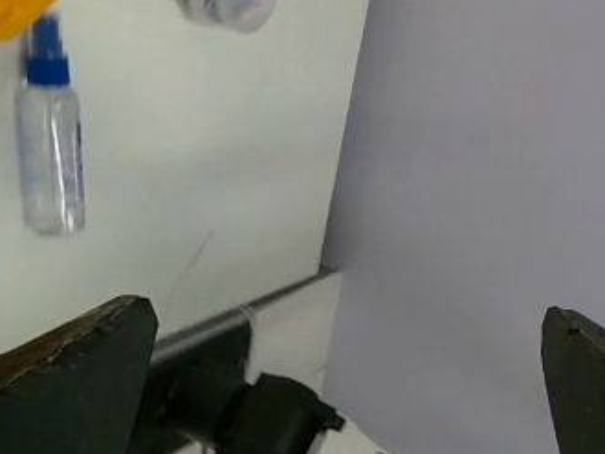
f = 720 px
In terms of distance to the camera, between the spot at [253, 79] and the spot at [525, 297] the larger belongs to the spot at [525, 297].
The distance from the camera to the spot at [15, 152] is 0.43 m.
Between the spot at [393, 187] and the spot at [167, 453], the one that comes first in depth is the spot at [167, 453].
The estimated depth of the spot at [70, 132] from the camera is 0.43 m.
